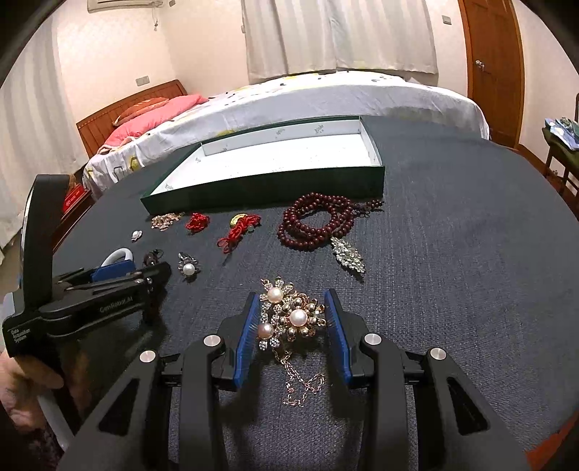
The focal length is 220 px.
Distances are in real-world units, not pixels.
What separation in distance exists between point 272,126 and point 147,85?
6.971 ft

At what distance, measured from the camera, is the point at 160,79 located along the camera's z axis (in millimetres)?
1498

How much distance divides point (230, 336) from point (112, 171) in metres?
1.315

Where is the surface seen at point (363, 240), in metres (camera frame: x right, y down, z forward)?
(0.060, -0.002, 0.179)

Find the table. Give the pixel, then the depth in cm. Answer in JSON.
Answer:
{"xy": [452, 271], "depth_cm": 13.7}

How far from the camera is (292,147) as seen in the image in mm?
352

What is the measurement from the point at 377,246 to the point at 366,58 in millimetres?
1925

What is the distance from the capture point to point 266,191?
23.2cm

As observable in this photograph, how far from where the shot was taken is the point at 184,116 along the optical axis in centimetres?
99.0

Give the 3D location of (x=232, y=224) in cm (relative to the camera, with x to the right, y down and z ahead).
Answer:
(-6.2, -1.9, 22.3)

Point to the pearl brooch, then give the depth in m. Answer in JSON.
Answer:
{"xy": [292, 315], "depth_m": 0.118}

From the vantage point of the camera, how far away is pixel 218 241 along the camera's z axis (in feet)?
0.698

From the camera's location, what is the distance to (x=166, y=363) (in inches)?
2.59

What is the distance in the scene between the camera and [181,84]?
5.682 ft

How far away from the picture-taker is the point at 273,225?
21.5 centimetres

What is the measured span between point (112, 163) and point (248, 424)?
4.342 feet

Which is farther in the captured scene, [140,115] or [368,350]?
[140,115]

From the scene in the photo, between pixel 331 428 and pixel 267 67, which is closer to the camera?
pixel 331 428

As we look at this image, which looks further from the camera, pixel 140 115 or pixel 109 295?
pixel 140 115
